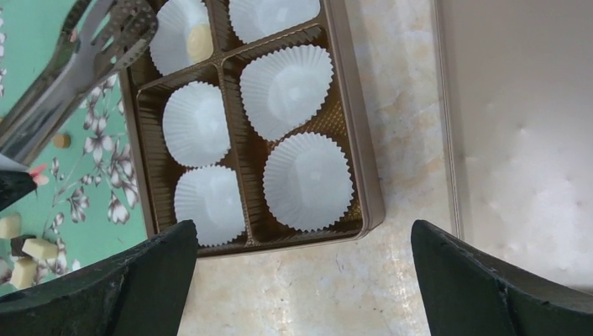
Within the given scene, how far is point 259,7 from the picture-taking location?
1.069ft

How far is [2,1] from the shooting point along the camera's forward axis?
49.0 cm

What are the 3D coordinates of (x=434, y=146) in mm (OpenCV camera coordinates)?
(108, -17, 278)

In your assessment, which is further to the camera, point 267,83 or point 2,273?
point 2,273

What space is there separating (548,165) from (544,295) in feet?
0.71

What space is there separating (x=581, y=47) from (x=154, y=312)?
11.71 inches

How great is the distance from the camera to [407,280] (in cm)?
28.7

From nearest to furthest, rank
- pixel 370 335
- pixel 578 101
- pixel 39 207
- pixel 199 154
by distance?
pixel 578 101, pixel 370 335, pixel 199 154, pixel 39 207

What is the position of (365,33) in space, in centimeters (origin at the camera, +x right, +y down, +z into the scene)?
(5.8, -11.1, 30.0)

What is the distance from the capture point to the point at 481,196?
264mm

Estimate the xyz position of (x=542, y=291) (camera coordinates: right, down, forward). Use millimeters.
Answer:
(53, 26, 74)

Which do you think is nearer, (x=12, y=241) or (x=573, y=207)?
(x=573, y=207)

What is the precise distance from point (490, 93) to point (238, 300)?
287 mm

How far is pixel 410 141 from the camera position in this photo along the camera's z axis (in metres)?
0.28

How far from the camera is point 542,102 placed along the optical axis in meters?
0.25

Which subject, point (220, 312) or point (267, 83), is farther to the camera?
point (220, 312)

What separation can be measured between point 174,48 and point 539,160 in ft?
1.09

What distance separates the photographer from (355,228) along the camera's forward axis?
0.26m

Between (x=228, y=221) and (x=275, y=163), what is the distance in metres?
0.07

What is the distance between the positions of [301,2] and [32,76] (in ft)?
1.21

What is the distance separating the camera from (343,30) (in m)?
0.28

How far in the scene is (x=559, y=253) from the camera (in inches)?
9.57

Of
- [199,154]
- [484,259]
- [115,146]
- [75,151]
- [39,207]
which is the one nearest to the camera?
[484,259]
